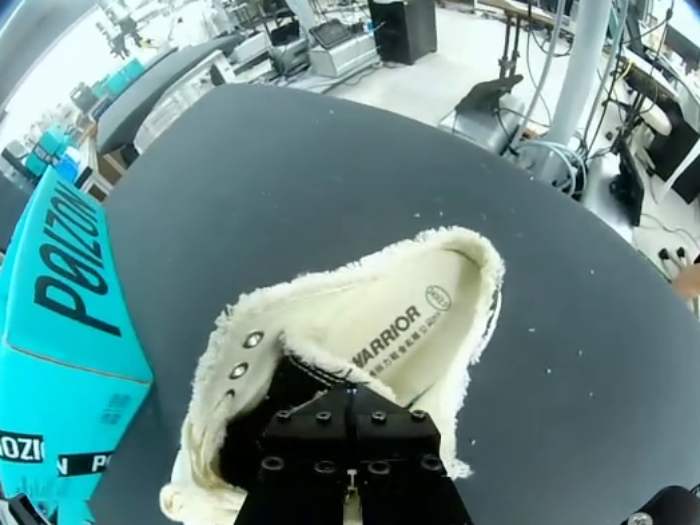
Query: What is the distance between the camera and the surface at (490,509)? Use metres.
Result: 0.110
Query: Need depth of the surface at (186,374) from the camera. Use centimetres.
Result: 19.6
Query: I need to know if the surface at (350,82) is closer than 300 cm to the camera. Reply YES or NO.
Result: YES.
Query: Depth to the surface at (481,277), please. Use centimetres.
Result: 14.2
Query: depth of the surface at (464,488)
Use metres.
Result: 0.122
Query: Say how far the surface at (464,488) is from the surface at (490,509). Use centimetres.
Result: 2.8
